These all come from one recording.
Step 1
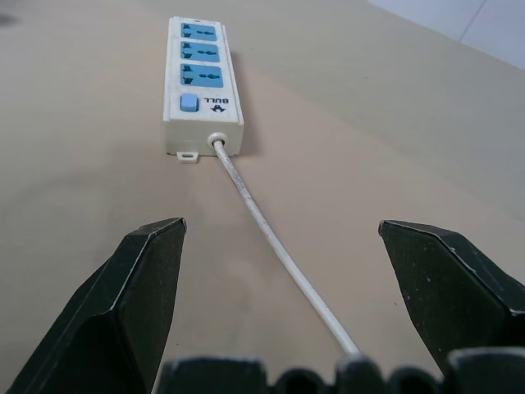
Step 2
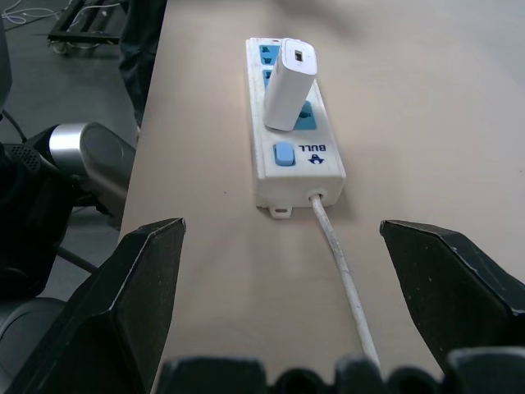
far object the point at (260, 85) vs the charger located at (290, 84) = The point at (260, 85).
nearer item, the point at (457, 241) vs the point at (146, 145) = The point at (457, 241).
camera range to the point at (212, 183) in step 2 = 23.5 centimetres.
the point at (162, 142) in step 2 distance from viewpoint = 25.7 centimetres.
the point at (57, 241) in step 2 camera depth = 36.5 centimetres.
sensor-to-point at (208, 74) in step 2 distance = 32.0 centimetres.
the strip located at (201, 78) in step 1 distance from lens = 25.3 centimetres.
